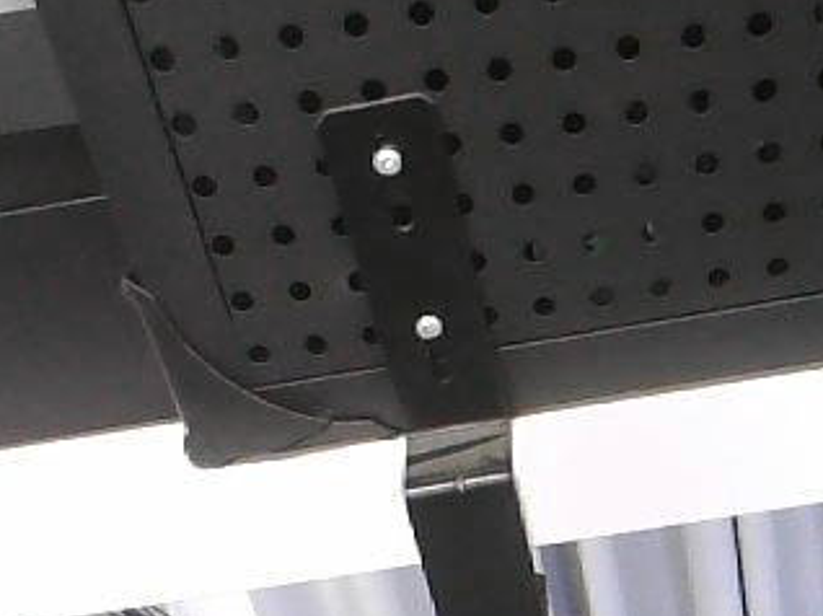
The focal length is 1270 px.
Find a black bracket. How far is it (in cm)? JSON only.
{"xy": [381, 146], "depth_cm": 32.1}
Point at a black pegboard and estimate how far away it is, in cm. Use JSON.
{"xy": [728, 107], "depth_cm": 31.9}
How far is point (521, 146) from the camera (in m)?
0.324
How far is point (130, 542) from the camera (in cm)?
36.3
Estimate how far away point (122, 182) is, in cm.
32.8
